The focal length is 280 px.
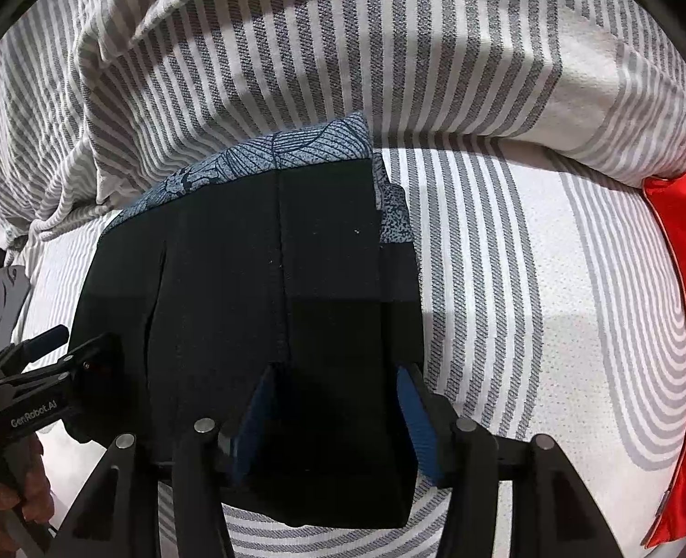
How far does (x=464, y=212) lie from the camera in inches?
7.42

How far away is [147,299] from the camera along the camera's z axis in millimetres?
142

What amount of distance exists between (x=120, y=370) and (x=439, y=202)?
24.7cm

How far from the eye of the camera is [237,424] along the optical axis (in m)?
0.07

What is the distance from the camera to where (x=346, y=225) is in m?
0.12

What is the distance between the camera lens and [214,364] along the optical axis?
0.12 metres

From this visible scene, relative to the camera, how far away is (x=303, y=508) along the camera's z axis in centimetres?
9.4

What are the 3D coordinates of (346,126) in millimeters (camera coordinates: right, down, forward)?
(2, -78, 130)

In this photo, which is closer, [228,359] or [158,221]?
[228,359]

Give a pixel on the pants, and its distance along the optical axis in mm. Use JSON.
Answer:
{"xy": [249, 285], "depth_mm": 124}

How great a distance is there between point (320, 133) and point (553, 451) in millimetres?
163

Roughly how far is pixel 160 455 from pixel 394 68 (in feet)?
0.70

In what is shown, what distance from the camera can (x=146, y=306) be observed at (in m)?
0.14

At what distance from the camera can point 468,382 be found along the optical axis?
0.15 meters

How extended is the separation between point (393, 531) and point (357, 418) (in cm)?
9.9

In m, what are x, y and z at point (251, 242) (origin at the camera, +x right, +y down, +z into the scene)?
(-0.043, -0.018, 0.130)

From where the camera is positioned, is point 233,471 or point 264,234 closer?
point 233,471

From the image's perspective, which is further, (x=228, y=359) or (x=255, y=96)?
(x=255, y=96)
